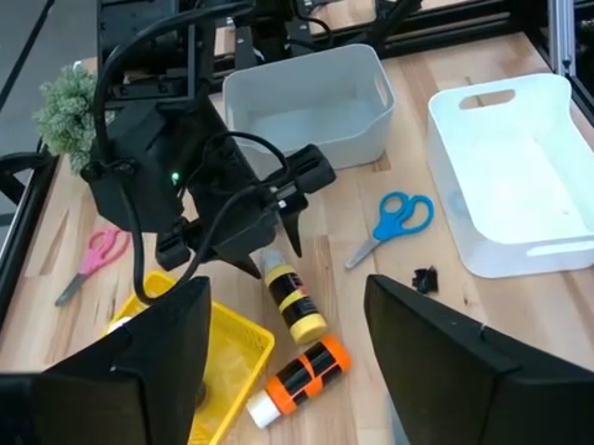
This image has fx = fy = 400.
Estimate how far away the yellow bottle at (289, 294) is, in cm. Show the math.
True size: about 3.1 cm
Edges: (276, 302), (304, 287)
Size in the image = sqrt((304 - 276)^2 + (302 - 287)^2) = 32 px
Distance from the camera = focal length * true size / size in the image = 400 * 3.1 / 32 = 38.8 cm
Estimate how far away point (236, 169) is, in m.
0.32
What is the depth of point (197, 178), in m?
0.31
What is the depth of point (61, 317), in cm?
47.4
